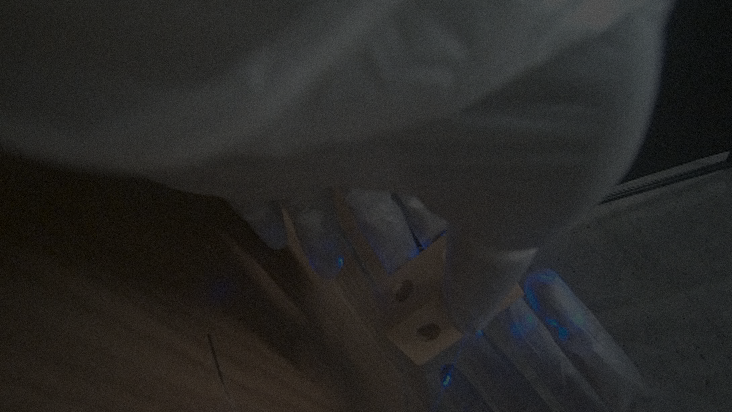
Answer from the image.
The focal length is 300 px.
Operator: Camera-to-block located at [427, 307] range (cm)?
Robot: 12.5
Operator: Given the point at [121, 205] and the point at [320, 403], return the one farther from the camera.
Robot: point at [320, 403]
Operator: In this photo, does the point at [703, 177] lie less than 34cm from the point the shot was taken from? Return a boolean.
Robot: false
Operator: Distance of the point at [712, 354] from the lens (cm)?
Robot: 51.7
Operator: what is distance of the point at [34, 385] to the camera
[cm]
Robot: 7.5
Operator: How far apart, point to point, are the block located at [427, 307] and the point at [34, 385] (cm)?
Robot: 12.2
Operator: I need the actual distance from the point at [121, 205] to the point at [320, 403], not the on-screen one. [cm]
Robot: 16.9
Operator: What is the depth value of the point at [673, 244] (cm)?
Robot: 65.5
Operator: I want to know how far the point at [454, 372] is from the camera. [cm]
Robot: 19.4
